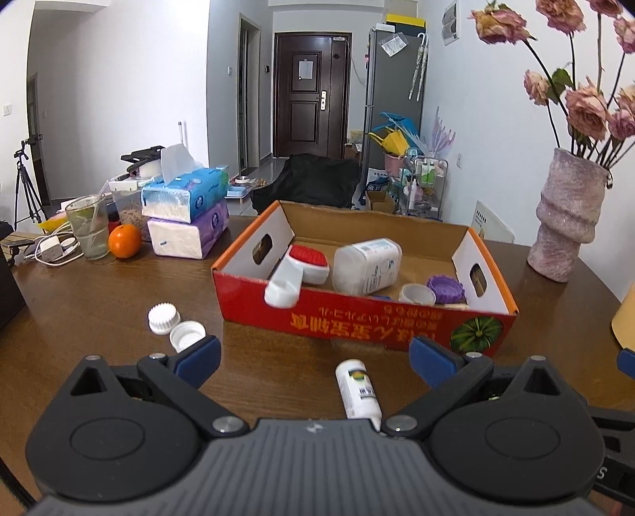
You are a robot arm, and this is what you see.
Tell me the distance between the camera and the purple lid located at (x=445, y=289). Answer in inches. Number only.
15.2
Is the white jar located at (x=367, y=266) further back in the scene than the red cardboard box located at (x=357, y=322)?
Yep
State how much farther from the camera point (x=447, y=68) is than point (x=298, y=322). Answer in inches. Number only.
55.2
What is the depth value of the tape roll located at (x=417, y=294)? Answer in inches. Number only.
14.6
